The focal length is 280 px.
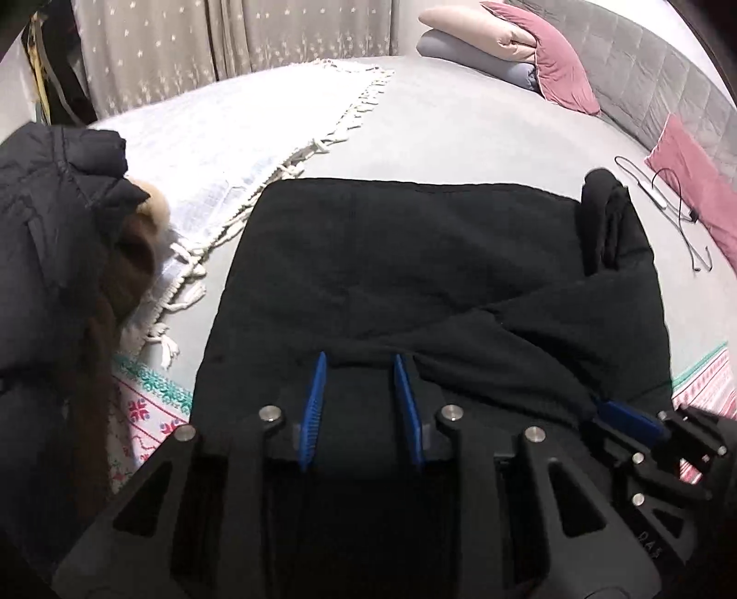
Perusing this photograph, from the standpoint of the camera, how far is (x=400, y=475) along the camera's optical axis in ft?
0.32

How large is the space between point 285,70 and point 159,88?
46.42 inches

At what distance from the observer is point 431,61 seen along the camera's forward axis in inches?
32.76

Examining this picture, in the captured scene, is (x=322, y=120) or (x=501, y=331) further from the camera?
(x=322, y=120)

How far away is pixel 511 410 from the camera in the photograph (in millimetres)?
127

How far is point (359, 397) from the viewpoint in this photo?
0.12 metres

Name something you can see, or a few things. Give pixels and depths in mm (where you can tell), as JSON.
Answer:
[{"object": "white fringed throw", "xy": [258, 138]}, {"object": "large black coat", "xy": [415, 258], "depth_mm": 175}, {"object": "pink cushion", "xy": [700, 184]}, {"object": "fur hood", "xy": [55, 240]}, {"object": "cable", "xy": [668, 203]}]

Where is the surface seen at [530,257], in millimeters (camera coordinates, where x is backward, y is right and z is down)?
(-179, 127, -26)

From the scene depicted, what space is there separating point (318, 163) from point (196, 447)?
26.8 centimetres

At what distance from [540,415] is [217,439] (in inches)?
6.07

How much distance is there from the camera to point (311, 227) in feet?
0.60

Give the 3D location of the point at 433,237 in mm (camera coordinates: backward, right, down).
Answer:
(-182, 51, -38)

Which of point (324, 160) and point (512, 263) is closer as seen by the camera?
point (512, 263)

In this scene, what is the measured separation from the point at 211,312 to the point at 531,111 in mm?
797

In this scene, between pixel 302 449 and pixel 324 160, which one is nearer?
pixel 302 449

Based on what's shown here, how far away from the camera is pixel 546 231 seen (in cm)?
19.0

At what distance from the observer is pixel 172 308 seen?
153 mm

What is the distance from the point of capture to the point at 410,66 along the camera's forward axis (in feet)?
2.29
